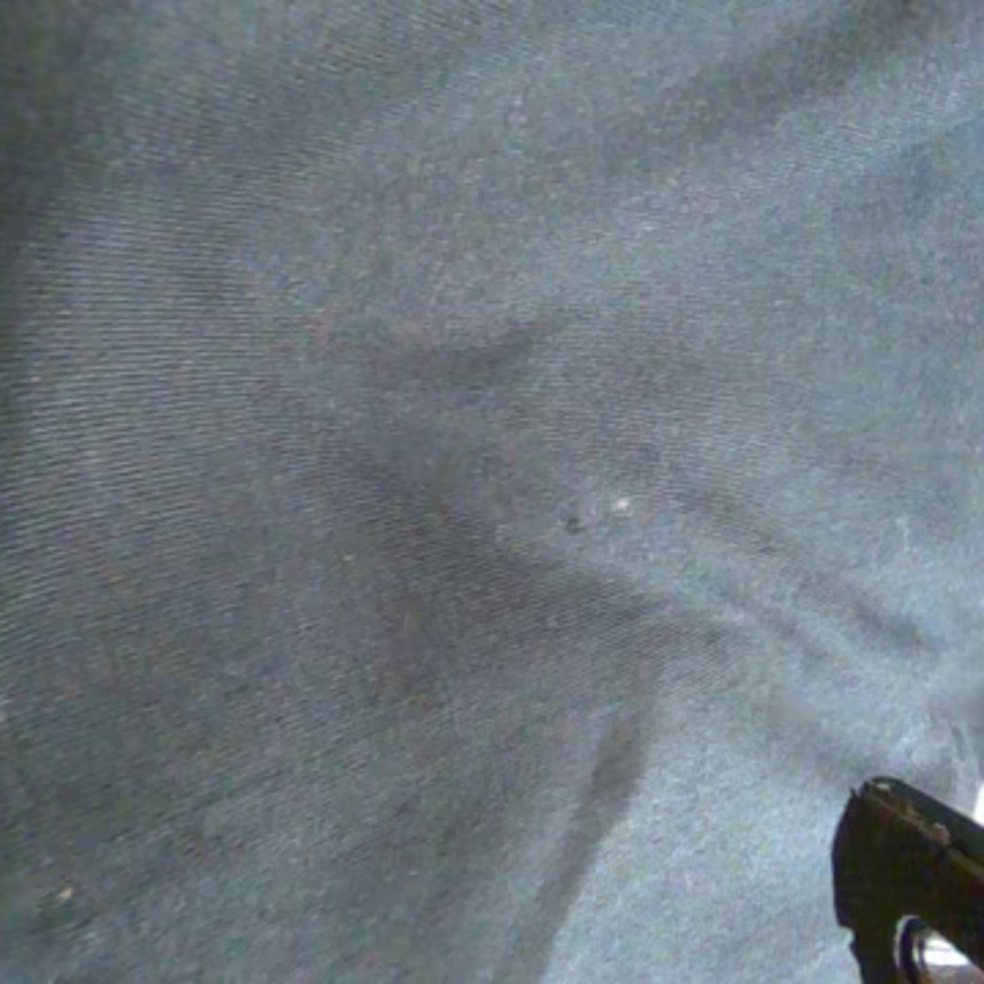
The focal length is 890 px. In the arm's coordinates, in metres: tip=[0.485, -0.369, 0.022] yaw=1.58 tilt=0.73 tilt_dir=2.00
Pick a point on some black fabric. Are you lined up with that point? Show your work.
Black fabric: pixel (430, 422)
Where the gripper would land if lowered vertically: (298, 730)
Error right in the picture ≈ 0.021 m
Error up in the picture ≈ 0.038 m
Picture right, in the arm's axes = (cos(yaw), sin(yaw)) = (cos(1.58), sin(1.58)) = (-0.009, 1.000)
Picture up, in the arm's axes = (-sin(yaw), cos(yaw)) = (-1.000, -0.009)
Move = error right × picture right + error up × picture up = 0.021 × (-0.009, 1.000) + 0.038 × (-1.000, -0.009) = (-0.038, 0.021) m
Goal = tip + move = (0.485, -0.369) + (-0.038, 0.021) = (0.447, -0.348) m
Distance to move = √((-0.038)² + 0.021²) = 0.043 m
Lined up (within 0.02 m)? 0.043 ≥ 0.02, so no
